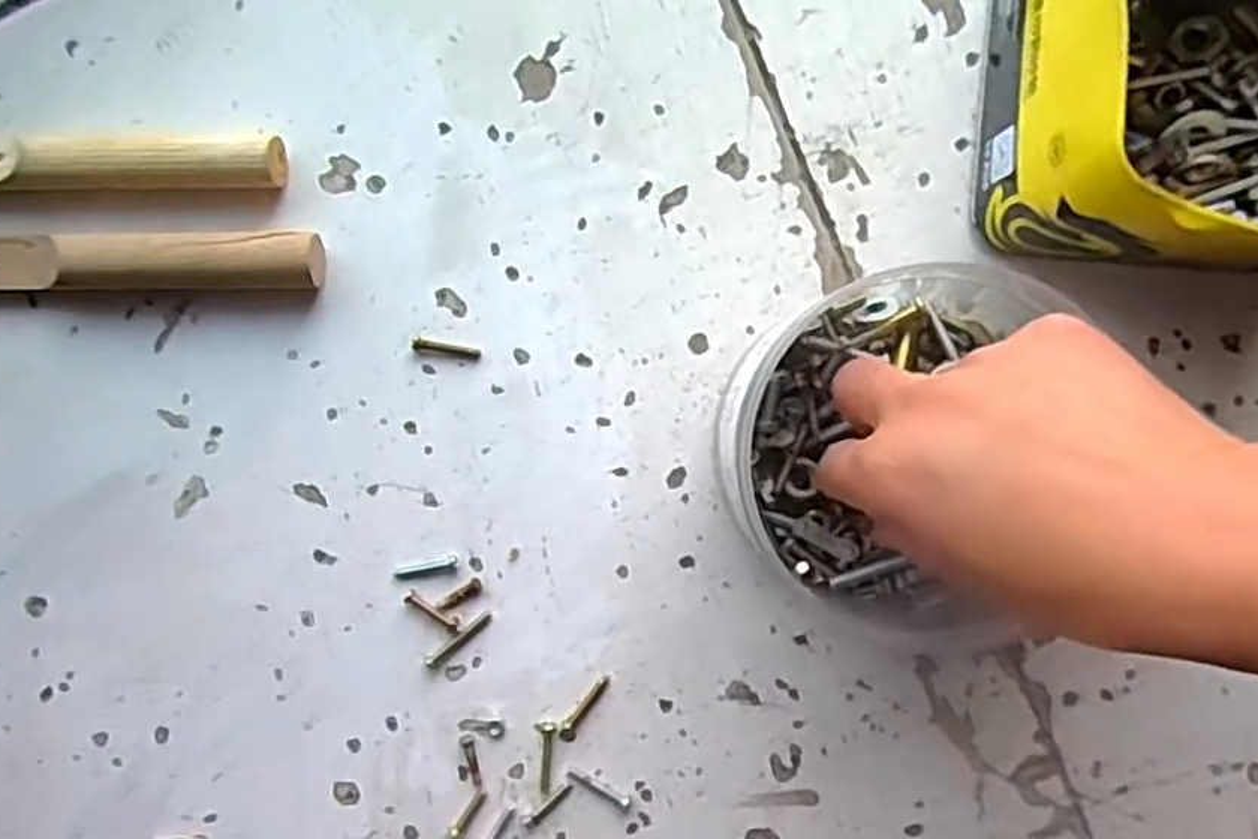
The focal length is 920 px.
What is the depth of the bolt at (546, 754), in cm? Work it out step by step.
Edges: (544, 720), (544, 798)
Physical size ≈ 3.1 cm
Size in the image = 798 - 720 = 78 px
Distance = focal length · physical size / size in the image = 920 · 3.1 / 78 = 36.6 cm
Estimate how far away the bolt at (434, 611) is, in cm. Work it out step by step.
Edges: (408, 593), (459, 627)
Physical size ≈ 2.4 cm
Size in the image = √((459 - 408)² + (627 - 593)²) = 61 px
Distance = focal length · physical size / size in the image = 920 · 2.4 / 61 = 36.2 cm
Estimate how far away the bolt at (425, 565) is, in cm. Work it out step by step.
Edges: (392, 574), (458, 560)
Physical size ≈ 2.7 cm
Size in the image = √((458 - 392)² + (574 - 560)²) = 67 px
Distance = focal length · physical size / size in the image = 920 · 2.7 / 67 = 37.1 cm
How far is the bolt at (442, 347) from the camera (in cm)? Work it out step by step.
Edges: (411, 343), (481, 353)
Physical size ≈ 2.8 cm
Size in the image = √((481 - 411)² + (353 - 343)²) = 71 px
Distance = focal length · physical size / size in the image = 920 · 2.8 / 71 = 36.3 cm
